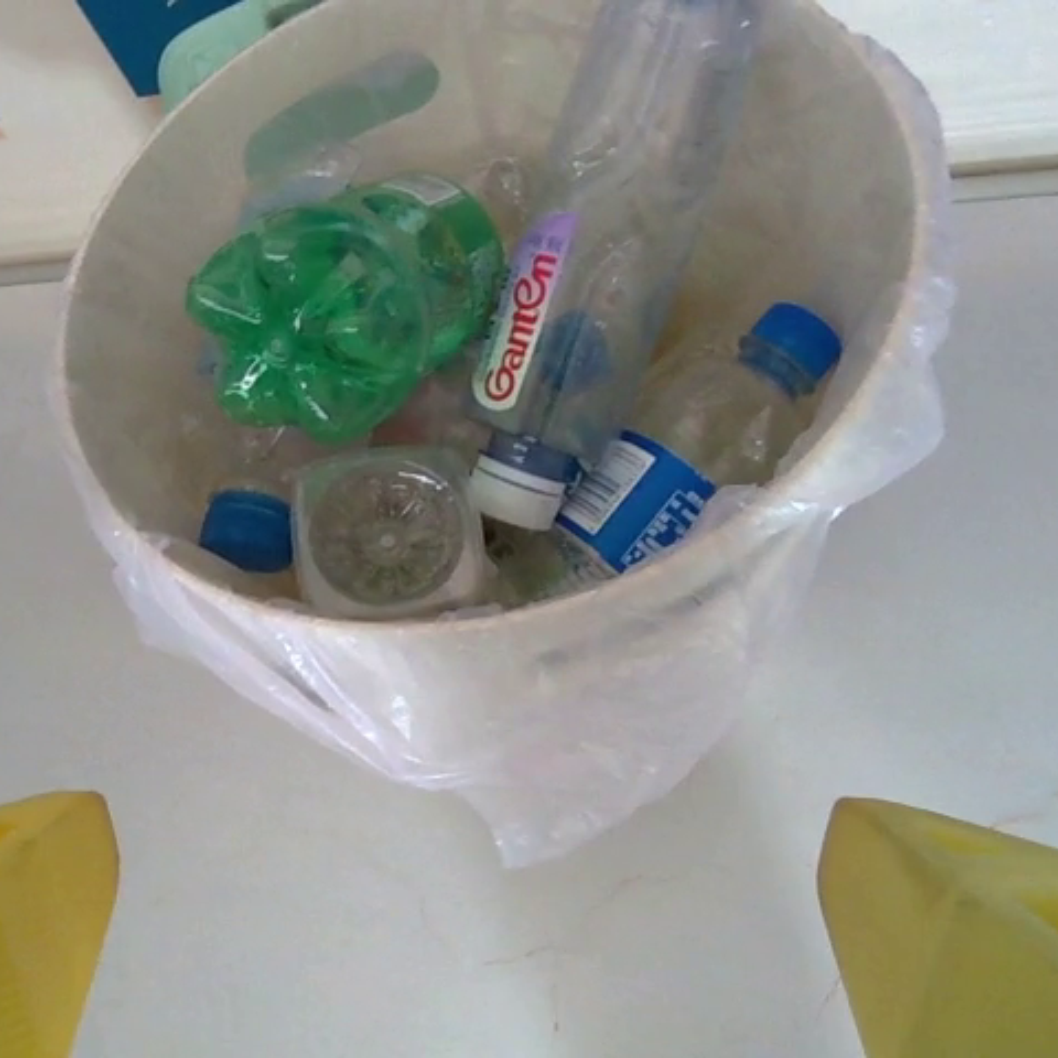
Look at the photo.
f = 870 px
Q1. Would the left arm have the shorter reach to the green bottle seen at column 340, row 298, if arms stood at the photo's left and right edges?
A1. Yes.

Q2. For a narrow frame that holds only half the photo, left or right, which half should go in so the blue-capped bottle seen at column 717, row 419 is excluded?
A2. Left.

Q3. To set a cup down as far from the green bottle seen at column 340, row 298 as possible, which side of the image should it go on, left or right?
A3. Right.

